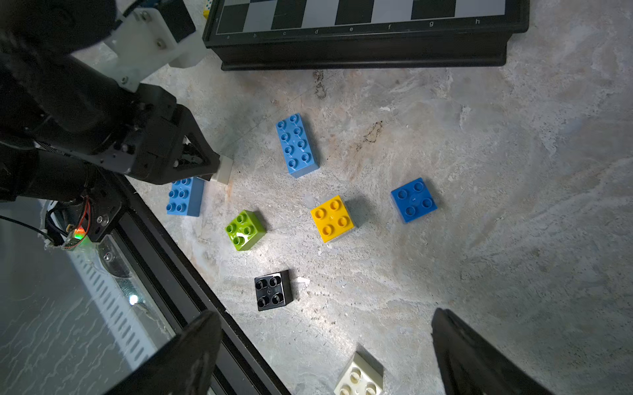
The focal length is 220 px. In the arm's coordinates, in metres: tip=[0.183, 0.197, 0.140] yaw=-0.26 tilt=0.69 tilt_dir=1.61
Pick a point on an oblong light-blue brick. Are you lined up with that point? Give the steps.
Oblong light-blue brick: pixel (184, 196)
Where the gripper would land if lowered vertically: (356, 274)
Error right in the image ≈ -0.204 m
Error up in the image ≈ 0.080 m
Image right, in the arm's axes = (cos(yaw), sin(yaw)) = (cos(-0.26), sin(-0.26)) = (0.966, -0.257)
Image up, in the arm's axes = (-sin(yaw), cos(yaw)) = (0.257, 0.966)
Move = error right · image right + error up · image up = -0.204 · (0.966, -0.257) + 0.080 · (0.257, 0.966) = (-0.177, 0.130) m
New position = tip + move = (0.183, 0.197) + (-0.177, 0.130) = (0.006, 0.327) m
Distance to move = √((-0.177)² + 0.130²) = 0.220 m
Lined up (within 0.02 m)? 0.220 ≥ 0.02, so no
